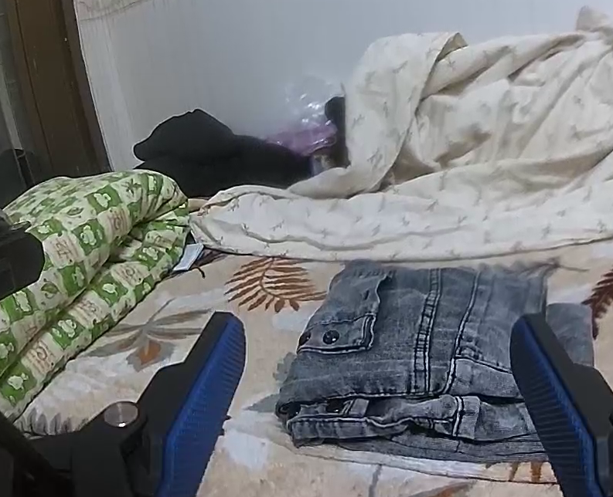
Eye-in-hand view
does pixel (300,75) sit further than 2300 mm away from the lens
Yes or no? no
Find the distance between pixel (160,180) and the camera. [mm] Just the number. 670
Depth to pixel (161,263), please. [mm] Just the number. 665
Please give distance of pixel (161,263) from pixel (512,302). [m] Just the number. 0.474
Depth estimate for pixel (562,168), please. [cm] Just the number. 58.9
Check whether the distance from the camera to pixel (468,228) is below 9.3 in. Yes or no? no
